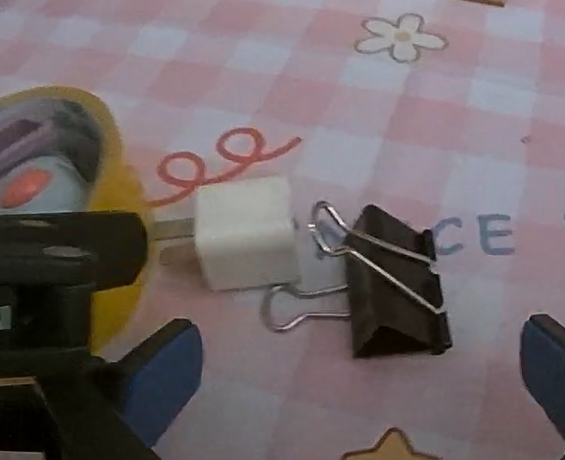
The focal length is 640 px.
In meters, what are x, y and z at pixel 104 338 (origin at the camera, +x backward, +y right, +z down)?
(-0.189, -0.054, 0.033)

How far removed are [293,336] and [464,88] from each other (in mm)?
125

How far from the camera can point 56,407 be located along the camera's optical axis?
0.267 ft

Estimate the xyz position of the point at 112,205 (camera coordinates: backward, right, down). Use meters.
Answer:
(-0.177, -0.048, -0.006)

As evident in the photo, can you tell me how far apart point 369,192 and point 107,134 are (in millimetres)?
88

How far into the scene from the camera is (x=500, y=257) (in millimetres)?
193

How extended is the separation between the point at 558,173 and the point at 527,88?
0.155 feet

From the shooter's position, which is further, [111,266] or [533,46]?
[533,46]

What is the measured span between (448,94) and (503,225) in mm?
67

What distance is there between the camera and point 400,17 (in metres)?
0.278

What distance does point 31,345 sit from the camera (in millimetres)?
88

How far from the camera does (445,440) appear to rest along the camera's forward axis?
0.160 meters

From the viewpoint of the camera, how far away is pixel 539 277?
0.610ft

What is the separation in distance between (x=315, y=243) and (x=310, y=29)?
4.66 inches

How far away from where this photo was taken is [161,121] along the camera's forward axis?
0.250 metres

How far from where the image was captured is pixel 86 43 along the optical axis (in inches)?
11.54

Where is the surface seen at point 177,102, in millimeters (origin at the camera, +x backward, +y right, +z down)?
(-257, -43, -51)

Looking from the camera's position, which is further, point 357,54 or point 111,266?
point 357,54

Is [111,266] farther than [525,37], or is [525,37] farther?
[525,37]

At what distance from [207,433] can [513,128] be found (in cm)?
15.2

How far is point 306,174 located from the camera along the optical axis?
224 mm

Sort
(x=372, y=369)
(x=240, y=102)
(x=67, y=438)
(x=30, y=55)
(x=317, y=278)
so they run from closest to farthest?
(x=67, y=438) < (x=372, y=369) < (x=317, y=278) < (x=240, y=102) < (x=30, y=55)

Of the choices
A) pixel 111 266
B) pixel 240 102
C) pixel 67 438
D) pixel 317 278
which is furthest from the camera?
pixel 240 102
